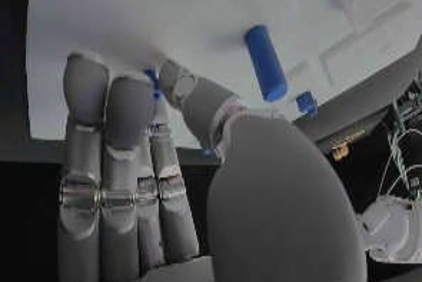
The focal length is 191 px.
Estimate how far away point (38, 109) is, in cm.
12.3
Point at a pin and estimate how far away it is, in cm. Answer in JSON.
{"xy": [266, 63], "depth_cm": 10.1}
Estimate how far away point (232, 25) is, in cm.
11.6
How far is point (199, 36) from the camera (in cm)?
11.9
